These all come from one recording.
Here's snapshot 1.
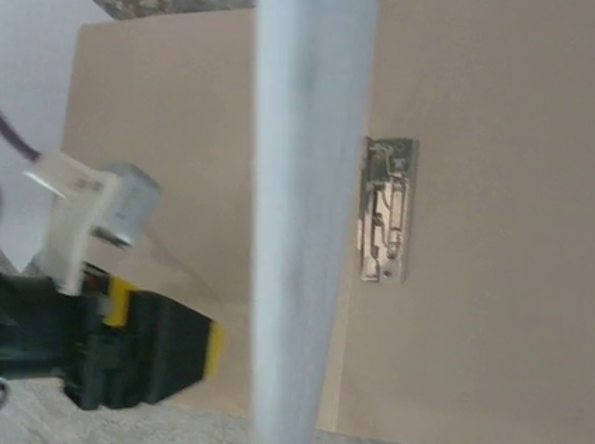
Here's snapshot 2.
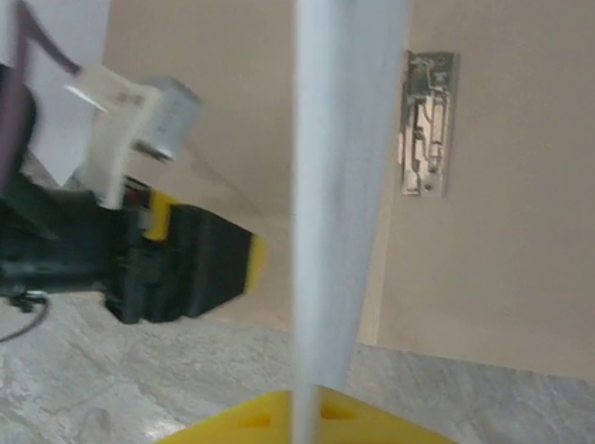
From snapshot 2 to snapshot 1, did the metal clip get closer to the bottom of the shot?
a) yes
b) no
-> a
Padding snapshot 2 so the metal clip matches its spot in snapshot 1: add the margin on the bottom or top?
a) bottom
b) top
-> b
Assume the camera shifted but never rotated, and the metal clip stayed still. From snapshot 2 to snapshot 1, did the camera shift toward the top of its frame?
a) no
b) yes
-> b
